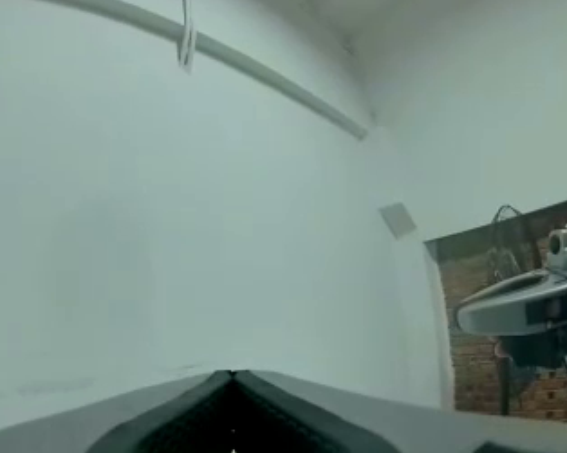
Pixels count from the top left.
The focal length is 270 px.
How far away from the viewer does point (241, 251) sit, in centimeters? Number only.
79.8

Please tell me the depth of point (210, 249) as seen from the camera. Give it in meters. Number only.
0.722

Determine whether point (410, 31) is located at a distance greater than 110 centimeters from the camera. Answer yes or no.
Yes

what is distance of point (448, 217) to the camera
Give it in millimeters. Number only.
1520

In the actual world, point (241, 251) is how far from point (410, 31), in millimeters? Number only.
2159

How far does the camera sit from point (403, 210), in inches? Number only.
61.6

